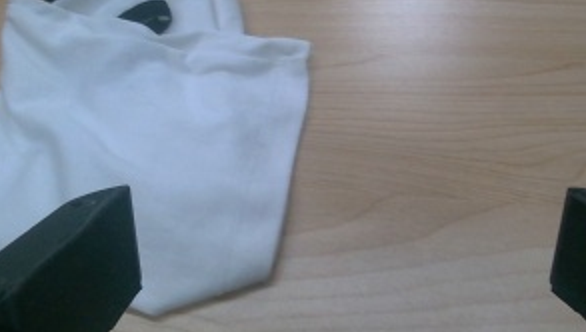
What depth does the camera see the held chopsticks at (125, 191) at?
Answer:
No held chopsticks in this image.
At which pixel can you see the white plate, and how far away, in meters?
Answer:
Not found.
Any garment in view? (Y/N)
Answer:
Y.
